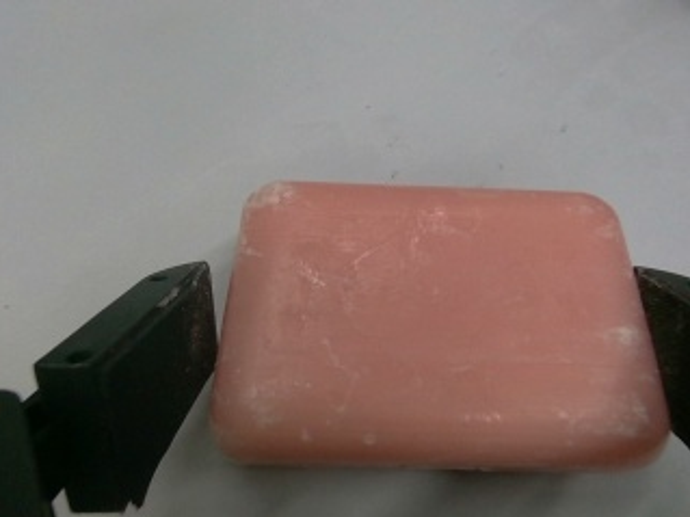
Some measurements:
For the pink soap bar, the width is 46mm.
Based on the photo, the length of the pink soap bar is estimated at 66mm.
